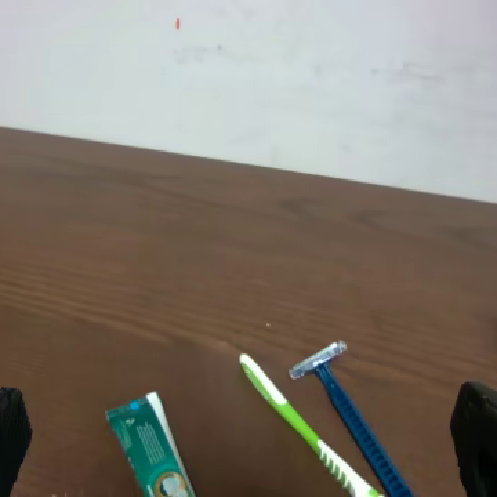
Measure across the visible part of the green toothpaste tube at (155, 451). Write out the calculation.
Real span ≈ 2.7 cm
Opposite edges: (128, 462), (176, 443)
Span in the image = √((176 − 128)² + (462 − 443)²) = 52 px
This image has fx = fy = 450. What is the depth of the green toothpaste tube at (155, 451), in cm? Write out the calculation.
Distance = focal length × real span / span in the image = 450 × 2.7 / 52 = 23.4 cm
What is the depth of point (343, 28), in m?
0.506
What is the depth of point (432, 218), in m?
0.533
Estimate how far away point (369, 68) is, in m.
0.524
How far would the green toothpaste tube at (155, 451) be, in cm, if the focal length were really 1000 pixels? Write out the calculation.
Distance = focal length × real span / span in the image = 1000 × 2.7 / 52 = 51.9 cm
